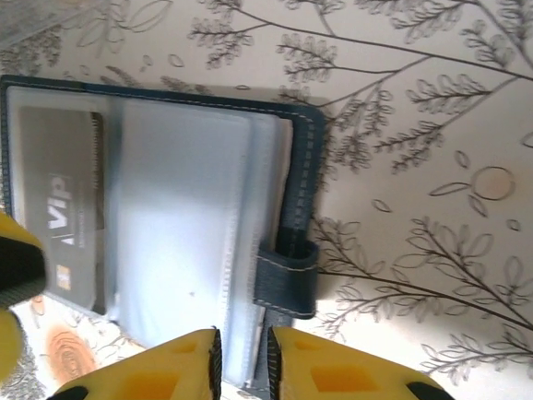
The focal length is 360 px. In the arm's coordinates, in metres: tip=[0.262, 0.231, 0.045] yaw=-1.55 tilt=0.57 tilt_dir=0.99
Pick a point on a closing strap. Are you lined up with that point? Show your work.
Closing strap: at (286, 276)
Spot straight below the gripper: (277, 312)
Gap right in the image ≈ 0.003 m
Gap up in the image ≈ 0.013 m
Image right, in the arm's axes = (cos(yaw), sin(yaw)) = (cos(-1.55), sin(-1.55)) = (0.021, -1.000)
Image up, in the arm's axes = (-sin(yaw), cos(yaw)) = (1.000, 0.021)
Move = gap right × image right + gap up × image up = 0.003 × (0.021, -1.000) + 0.013 × (1.000, 0.021) = (0.013, -0.003) m
Target = tip + move = (0.262, 0.231) + (0.013, -0.003) = (0.275, 0.228) m
Distance to move = √(0.013² + (-0.003)²) = 0.013 m
Lined up (within 0.02 m)? 0.013 < 0.02, so yes
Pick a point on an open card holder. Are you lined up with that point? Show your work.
Open card holder: at (183, 235)
Spot straight below the gripper: (277, 312)
Gap right in the image ≈ -0.037 m
Gap up in the image ≈ 0.022 m
Image right, in the arm's axes = (cos(yaw), sin(yaw)) = (cos(-1.55), sin(-1.55)) = (0.021, -1.000)
Image up, in the arm's axes = (-sin(yaw), cos(yaw)) = (1.000, 0.021)
Move = gap right × image right + gap up × image up = -0.037 × (0.021, -1.000) + 0.022 × (1.000, 0.021) = (0.021, 0.037) m
Target = tip + move = (0.262, 0.231) + (0.021, 0.037) = (0.283, 0.268) m
Distance to move = √(0.021² + 0.037²) = 0.043 m
Lined up (within 0.02 m)? 0.043 ≥ 0.02, so no
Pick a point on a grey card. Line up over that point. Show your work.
Grey card: at (63, 226)
Spot straight below the gripper: (277, 312)
Gap right in the image ≈ -0.103 m
Gap up in the image ≈ 0.020 m
Image right, in the arm's axes = (cos(yaw), sin(yaw)) = (cos(-1.55), sin(-1.55)) = (0.021, -1.000)
Image up, in the arm's axes = (-sin(yaw), cos(yaw)) = (1.000, 0.021)
Move = gap right × image right + gap up × image up = -0.103 × (0.021, -1.000) + 0.020 × (1.000, 0.021) = (0.018, 0.103) m
Target = tip + move = (0.262, 0.231) + (0.018, 0.103) = (0.280, 0.334) m
Distance to move = √(0.018² + 0.103²) = 0.105 m
Lined up before the move (within 0.02 m)? 0.105 ≥ 0.02, so no
